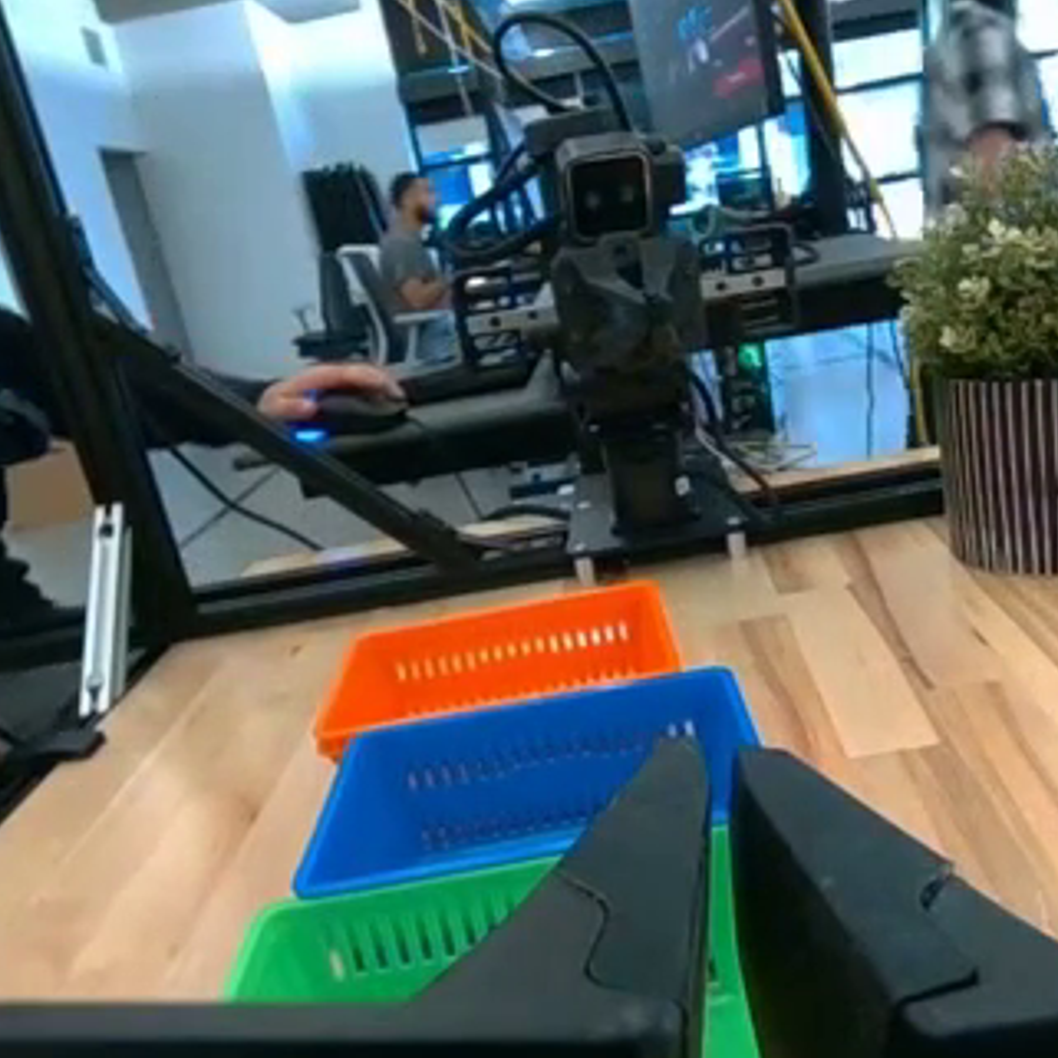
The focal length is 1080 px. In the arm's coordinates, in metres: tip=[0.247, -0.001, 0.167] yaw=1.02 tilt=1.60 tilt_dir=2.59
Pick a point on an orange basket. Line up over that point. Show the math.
Orange basket: pixel (505, 654)
Spot straight below the gripper: below the image
Gap right in the image ≈ -0.087 m
Gap up in the image ≈ 0.362 m
Image right, in the arm's axes = (cos(yaw), sin(yaw)) = (cos(1.02), sin(1.02)) = (0.523, 0.852)
Image up, in the arm's axes = (-sin(yaw), cos(yaw)) = (-0.852, 0.523)
Move = gap right * image right + gap up * image up = -0.087 * (0.523, 0.852) + 0.362 * (-0.852, 0.523) = (-0.354, 0.115) m
Target = tip + move = (0.247, -0.001) + (-0.354, 0.115) = (-0.107, 0.114) m
Length of the move = sqrt((-0.354)^2 + 0.115^2) = 0.372 m
Lined up already (within 0.02 m)? 0.372 >= 0.02, so no
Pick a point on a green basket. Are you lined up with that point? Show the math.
Green basket: pixel (357, 947)
Spot straight below the gripper: below the image
Gap right in the image ≈ -0.113 m
Gap up in the image ≈ 0.168 m
Image right, in the arm's axes = (cos(yaw), sin(yaw)) = (cos(1.02), sin(1.02)) = (0.523, 0.852)
Image up, in the arm's axes = (-sin(yaw), cos(yaw)) = (-0.852, 0.523)
Move = gap right * image right + gap up * image up = -0.113 * (0.523, 0.852) + 0.168 * (-0.852, 0.523) = (-0.202, -0.008) m
Target = tip + move = (0.247, -0.001) + (-0.202, -0.008) = (0.045, -0.009) m
Length of the move = sqrt((-0.202)^2 + (-0.008)^2) = 0.202 m
Lined up (within 0.02 m)? 0.202 >= 0.02, so no
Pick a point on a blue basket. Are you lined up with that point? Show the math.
Blue basket: pixel (469, 789)
Spot straight below the gripper: below the image
Gap right in the image ≈ -0.096 m
Gap up in the image ≈ 0.272 m
Image right, in the arm's axes = (cos(yaw), sin(yaw)) = (cos(1.02), sin(1.02)) = (0.523, 0.852)
Image up, in the arm's axes = (-sin(yaw), cos(yaw)) = (-0.852, 0.523)
Move = gap right * image right + gap up * image up = -0.096 * (0.523, 0.852) + 0.272 * (-0.852, 0.523) = (-0.282, 0.060) m
Target = tip + move = (0.247, -0.001) + (-0.282, 0.060) = (-0.035, 0.059) m
Length of the move = sqrt((-0.282)^2 + 0.060^2) = 0.288 m
Lined up (within 0.02 m)? 0.288 >= 0.02, so no
